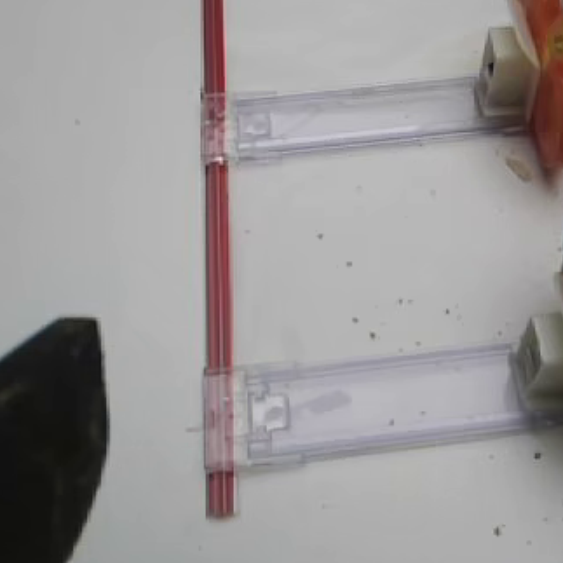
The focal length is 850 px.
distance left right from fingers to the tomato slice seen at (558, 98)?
8.5 centimeters right
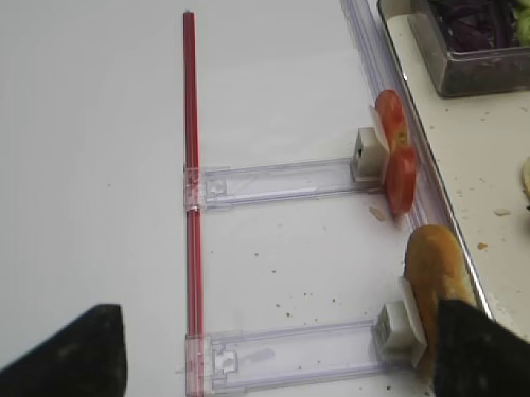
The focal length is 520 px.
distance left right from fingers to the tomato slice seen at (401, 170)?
8.5 centimeters right
